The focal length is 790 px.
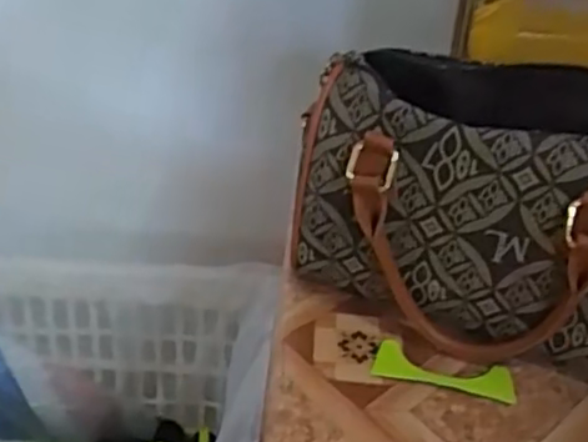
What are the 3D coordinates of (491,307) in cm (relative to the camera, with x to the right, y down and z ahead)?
(12.4, 5.5, 49.7)

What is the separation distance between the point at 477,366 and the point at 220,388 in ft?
2.45

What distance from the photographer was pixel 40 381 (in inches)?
45.22

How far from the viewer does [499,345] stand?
499mm

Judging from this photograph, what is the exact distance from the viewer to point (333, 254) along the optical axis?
0.52 m

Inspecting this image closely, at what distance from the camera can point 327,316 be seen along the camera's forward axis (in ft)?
1.75

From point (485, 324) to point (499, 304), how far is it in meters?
0.02

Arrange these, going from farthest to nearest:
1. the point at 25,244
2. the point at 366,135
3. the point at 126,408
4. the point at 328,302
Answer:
the point at 25,244, the point at 126,408, the point at 328,302, the point at 366,135

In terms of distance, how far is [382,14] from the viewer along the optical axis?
976 millimetres

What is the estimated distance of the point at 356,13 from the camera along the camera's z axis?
3.198 feet

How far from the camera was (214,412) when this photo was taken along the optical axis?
1.21 m

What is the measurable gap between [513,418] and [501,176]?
0.471 feet

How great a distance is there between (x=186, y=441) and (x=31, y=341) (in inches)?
11.06

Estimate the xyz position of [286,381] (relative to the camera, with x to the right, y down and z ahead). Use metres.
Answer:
(-0.005, 0.097, 0.475)

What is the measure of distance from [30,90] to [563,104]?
3.099 ft

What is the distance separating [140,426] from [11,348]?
0.23 metres

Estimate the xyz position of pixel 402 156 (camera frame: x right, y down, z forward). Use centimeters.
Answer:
(6.5, -3.8, 47.7)

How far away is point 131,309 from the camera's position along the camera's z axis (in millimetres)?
1115

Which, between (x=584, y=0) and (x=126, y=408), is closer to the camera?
(x=584, y=0)

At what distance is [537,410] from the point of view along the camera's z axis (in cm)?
47.6

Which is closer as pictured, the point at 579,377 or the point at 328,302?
the point at 579,377

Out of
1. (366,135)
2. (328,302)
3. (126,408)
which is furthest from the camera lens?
(126,408)

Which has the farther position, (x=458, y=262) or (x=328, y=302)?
(x=328, y=302)
